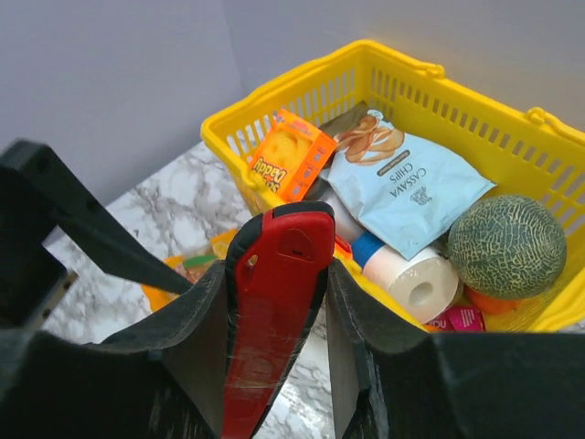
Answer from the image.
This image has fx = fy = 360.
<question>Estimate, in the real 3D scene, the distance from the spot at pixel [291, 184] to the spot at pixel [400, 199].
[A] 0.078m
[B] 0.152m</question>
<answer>B</answer>
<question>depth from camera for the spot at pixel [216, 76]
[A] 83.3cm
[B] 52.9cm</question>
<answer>A</answer>
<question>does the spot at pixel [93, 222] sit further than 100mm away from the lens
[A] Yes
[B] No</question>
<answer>A</answer>
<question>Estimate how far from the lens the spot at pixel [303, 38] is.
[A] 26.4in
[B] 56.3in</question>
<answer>A</answer>
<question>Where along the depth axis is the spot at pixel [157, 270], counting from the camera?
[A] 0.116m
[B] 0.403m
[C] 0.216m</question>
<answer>C</answer>
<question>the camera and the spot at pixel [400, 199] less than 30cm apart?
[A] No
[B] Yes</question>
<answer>A</answer>
